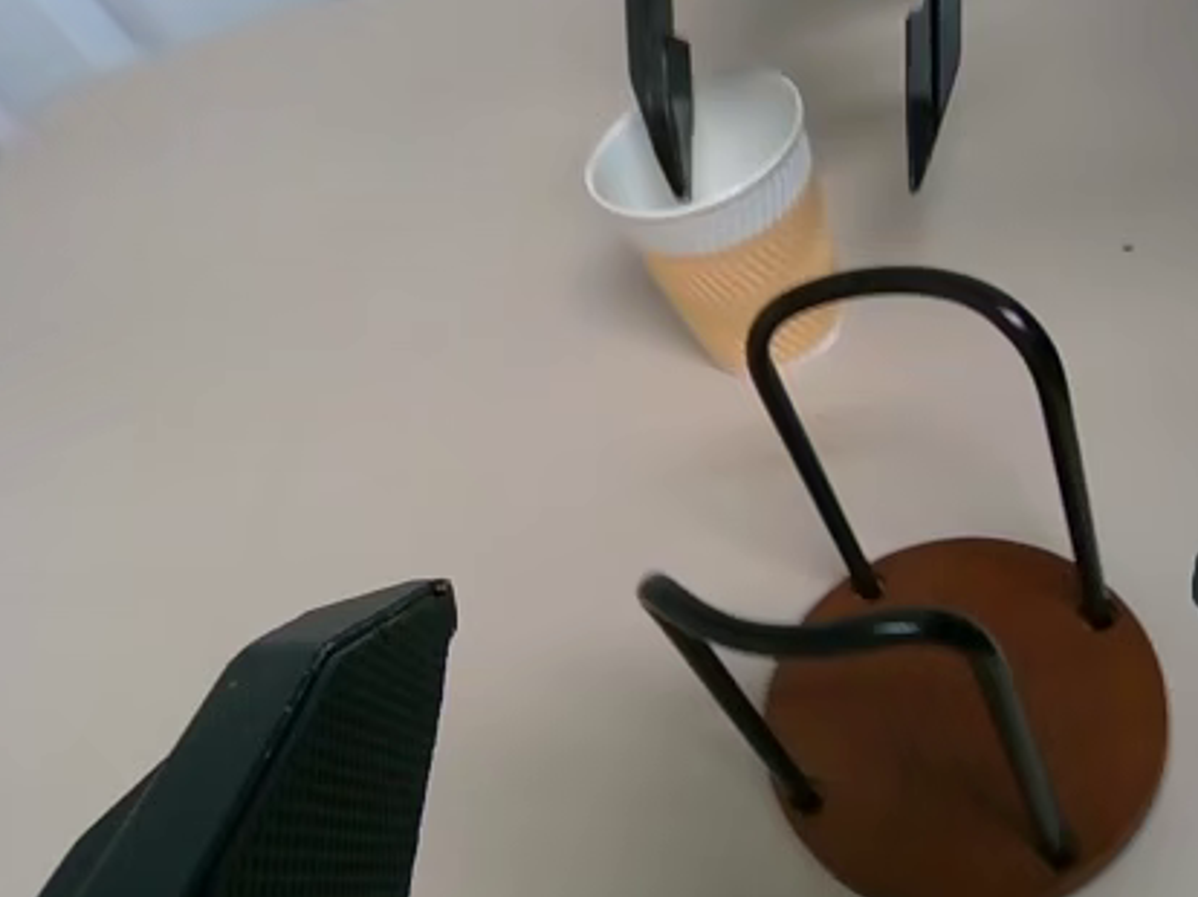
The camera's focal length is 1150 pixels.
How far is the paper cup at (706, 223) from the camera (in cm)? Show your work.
True size ≈ 5.9 cm
Opposite edges: (650, 265), (809, 149)
Size in pixels = √((809 − 650)² + (265 − 149)²) = 197 px
Depth = focal length × true size / size in pixels = 1150 × 5.9 / 197 = 34.4 cm
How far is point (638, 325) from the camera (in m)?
0.402
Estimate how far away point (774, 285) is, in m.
0.352
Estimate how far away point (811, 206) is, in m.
0.350
